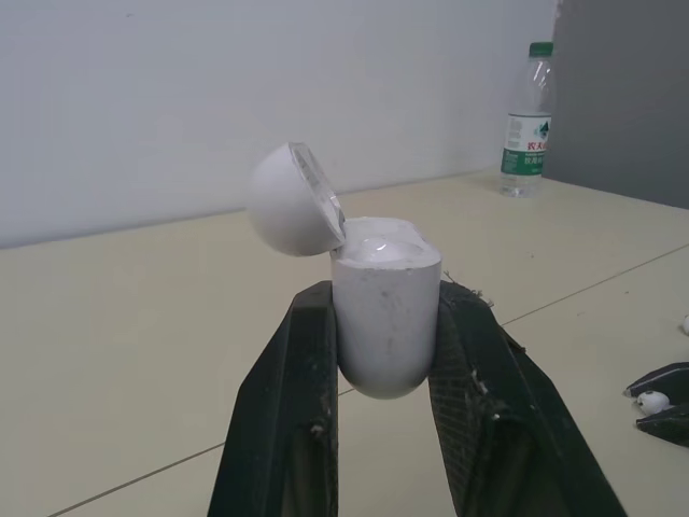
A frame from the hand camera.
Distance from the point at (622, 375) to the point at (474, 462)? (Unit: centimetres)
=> Just about 29.3 centimetres.
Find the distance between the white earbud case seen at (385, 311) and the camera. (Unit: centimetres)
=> It's about 7.4 centimetres away.
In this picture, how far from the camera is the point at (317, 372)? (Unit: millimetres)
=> 64 millimetres or so.
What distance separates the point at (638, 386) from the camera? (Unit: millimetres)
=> It's roughly 271 millimetres from the lens.
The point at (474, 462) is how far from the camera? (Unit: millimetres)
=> 63 millimetres from the camera.
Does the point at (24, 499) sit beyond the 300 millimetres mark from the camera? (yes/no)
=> No.
